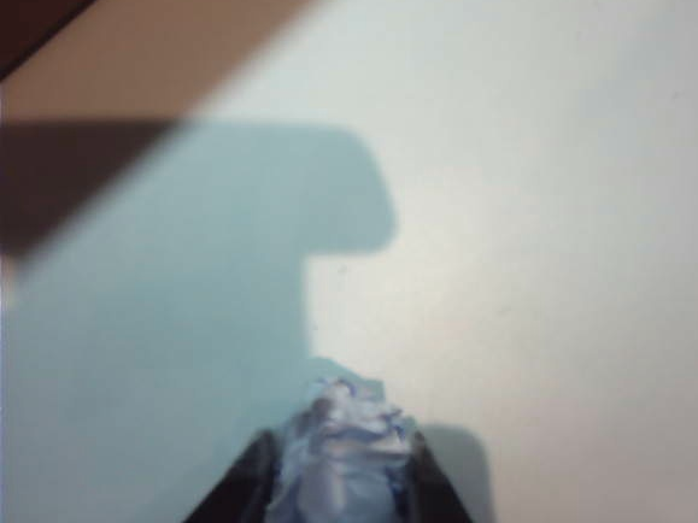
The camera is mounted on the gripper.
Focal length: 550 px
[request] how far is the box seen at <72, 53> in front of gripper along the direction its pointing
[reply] About 4.3 centimetres.
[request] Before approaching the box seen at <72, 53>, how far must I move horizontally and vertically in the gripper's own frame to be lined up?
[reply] Shift 5.3 centimetres to the left and 5.9 centimetres up.
